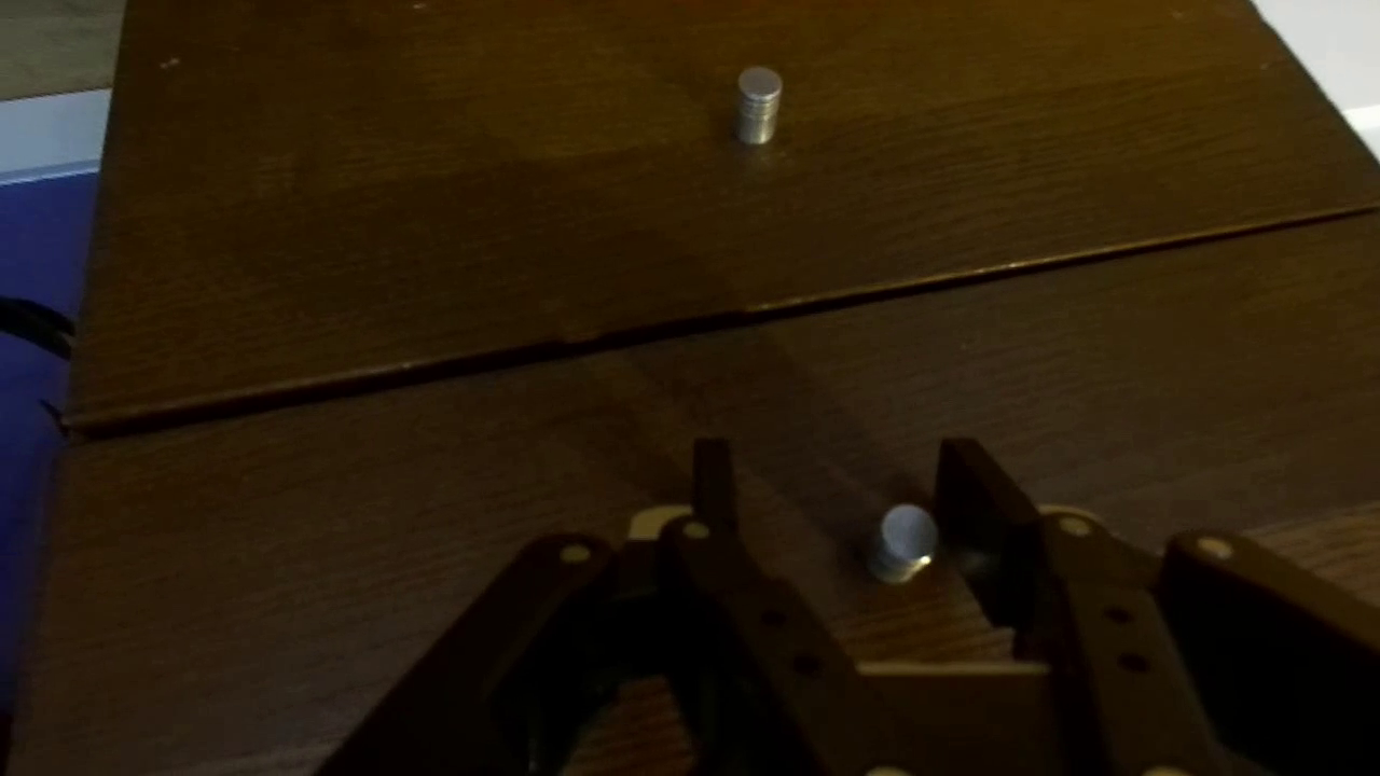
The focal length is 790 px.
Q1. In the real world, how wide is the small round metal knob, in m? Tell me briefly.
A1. Looks like 0.012 metres.

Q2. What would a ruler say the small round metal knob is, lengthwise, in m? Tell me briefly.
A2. About 0.017 metres, I think.

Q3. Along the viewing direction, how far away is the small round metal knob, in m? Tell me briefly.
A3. Depth: 0.151 metres.

